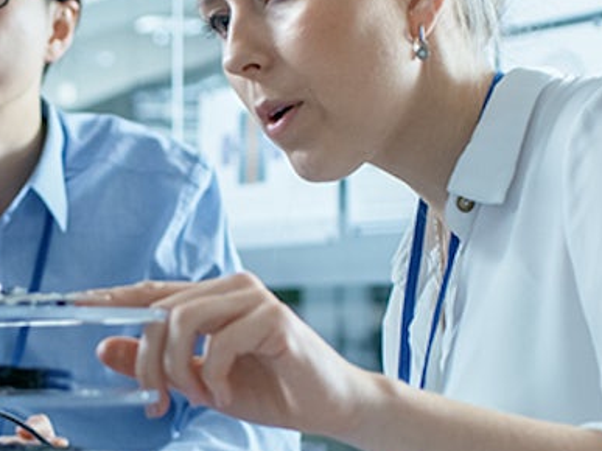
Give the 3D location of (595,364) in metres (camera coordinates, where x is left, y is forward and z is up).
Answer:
(-0.23, 1.34, -0.11)

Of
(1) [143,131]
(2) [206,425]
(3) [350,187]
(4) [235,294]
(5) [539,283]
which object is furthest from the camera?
(3) [350,187]

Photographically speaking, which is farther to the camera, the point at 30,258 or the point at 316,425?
the point at 30,258

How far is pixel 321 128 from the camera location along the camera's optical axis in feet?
4.73

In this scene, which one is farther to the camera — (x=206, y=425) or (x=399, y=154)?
(x=206, y=425)

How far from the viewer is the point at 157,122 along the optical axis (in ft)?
14.7

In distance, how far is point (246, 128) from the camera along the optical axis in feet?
13.4

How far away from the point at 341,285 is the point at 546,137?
8.08 feet

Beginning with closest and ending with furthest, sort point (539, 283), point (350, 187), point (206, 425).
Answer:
point (539, 283) < point (206, 425) < point (350, 187)

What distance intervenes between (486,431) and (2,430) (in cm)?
80

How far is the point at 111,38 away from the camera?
185 inches

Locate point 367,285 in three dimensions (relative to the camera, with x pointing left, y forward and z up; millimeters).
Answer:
(-155, 3869, -139)

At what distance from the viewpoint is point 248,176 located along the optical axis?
407 cm

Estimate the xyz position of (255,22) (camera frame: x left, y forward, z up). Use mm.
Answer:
(39, 1426, 174)

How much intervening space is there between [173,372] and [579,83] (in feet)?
1.89

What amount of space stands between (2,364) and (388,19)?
62cm

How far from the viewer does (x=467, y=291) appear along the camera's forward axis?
1.46m

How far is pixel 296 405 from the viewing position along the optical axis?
1030 mm

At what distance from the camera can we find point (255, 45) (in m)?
1.42

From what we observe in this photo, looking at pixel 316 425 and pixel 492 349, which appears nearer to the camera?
pixel 316 425

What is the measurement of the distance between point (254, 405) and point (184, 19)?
11.2 feet

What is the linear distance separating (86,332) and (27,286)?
106 millimetres

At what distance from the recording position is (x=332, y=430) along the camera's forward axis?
1.06 m
